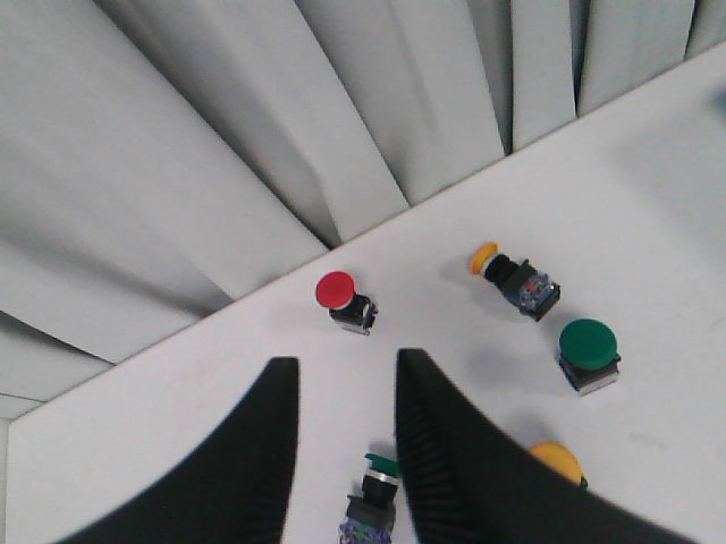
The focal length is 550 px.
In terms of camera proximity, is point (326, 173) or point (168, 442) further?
point (168, 442)

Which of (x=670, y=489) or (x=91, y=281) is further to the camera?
(x=91, y=281)

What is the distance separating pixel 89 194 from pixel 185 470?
0.44 meters

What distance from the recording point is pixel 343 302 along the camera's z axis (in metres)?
0.50

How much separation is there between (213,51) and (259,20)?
38mm

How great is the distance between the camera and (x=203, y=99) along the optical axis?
1.448 feet

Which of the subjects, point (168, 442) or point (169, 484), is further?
point (168, 442)

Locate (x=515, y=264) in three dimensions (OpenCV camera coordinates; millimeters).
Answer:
(140, 16, 511)

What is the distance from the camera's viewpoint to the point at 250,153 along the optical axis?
1.636 ft

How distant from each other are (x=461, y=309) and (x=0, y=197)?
0.40 m

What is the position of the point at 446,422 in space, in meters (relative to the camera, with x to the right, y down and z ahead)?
(0.013, 0.027, 0.086)

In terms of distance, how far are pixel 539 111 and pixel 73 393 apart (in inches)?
24.16

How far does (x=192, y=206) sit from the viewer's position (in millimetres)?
490

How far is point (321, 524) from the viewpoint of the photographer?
1.581 ft

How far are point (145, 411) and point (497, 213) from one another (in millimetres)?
435

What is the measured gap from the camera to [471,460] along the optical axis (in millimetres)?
76

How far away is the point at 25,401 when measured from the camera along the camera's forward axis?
653 mm

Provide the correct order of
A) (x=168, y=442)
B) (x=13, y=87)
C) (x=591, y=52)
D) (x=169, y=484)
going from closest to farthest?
(x=169, y=484), (x=13, y=87), (x=591, y=52), (x=168, y=442)

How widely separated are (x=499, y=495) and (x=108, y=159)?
1.387ft

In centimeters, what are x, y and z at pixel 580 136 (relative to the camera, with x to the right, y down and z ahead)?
(22.9, -11.7, 59.0)

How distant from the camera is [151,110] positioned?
0.40m

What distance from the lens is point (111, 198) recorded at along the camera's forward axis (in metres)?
0.47

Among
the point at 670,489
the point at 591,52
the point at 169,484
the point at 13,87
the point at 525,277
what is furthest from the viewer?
the point at 591,52
